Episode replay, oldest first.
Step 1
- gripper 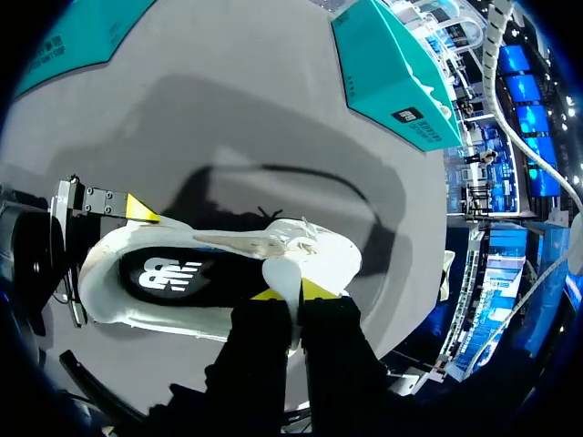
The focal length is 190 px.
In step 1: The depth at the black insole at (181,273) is 15 cm.
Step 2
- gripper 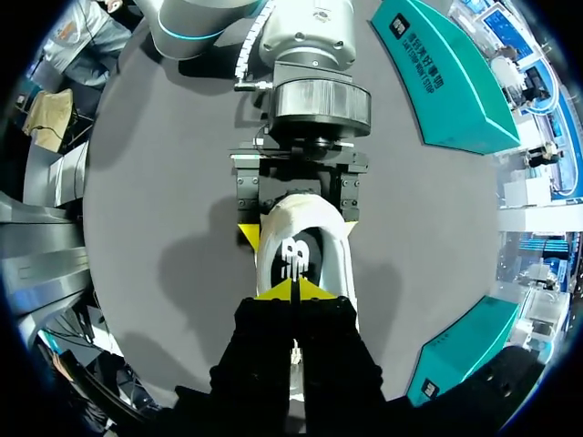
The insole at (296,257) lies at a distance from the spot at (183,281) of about 16 cm.
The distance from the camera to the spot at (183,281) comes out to 21 cm.
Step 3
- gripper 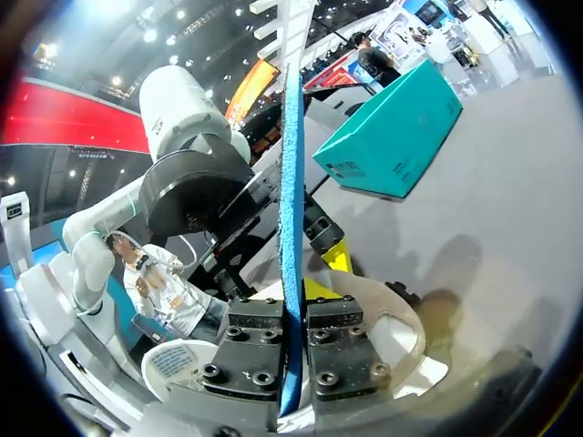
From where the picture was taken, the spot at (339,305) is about 8 cm away.
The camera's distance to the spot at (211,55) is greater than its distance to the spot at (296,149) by 373 cm.
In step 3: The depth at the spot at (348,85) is 239 cm.
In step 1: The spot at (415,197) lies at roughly 44 cm from the camera.
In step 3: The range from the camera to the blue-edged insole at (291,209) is 8 cm.
